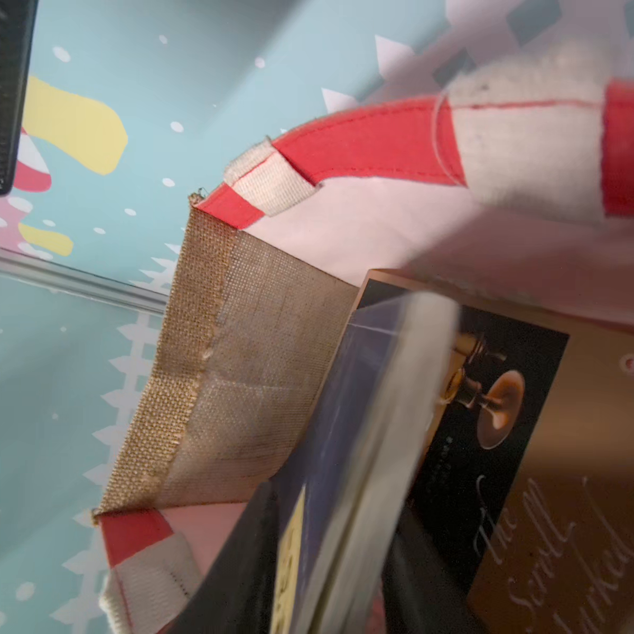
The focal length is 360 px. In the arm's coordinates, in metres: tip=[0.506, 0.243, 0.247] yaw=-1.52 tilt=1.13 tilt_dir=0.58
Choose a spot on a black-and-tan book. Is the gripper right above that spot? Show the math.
Black-and-tan book: at (573, 466)
Spot straight below the gripper: (503, 501)
Error right in the image ≈ 0.032 m
Error up in the image ≈ 0.012 m
Image right, in the arm's axes = (cos(yaw), sin(yaw)) = (cos(-1.52), sin(-1.52)) = (0.051, -0.999)
Image up, in the arm's axes = (-sin(yaw), cos(yaw)) = (0.999, 0.051)
Move = error right × image right + error up × image up = 0.032 × (0.051, -0.999) + 0.012 × (0.999, 0.051) = (0.014, -0.031) m
Goal = tip + move = (0.506, 0.243) + (0.014, -0.031) = (0.520, 0.212) m
Length of the move = √(0.014² + (-0.031)²) = 0.034 m
Lined up (within 0.02 m)? 0.034 ≥ 0.02, so no
